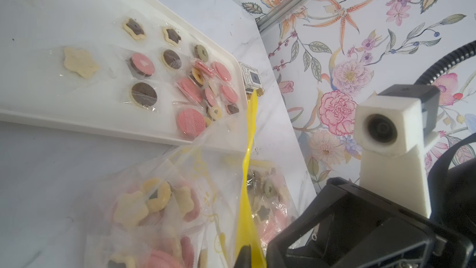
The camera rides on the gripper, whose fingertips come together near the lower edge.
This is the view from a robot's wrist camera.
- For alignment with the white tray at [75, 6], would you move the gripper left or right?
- Should be left.
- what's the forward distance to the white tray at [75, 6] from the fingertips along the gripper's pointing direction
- Still 210 millimeters.
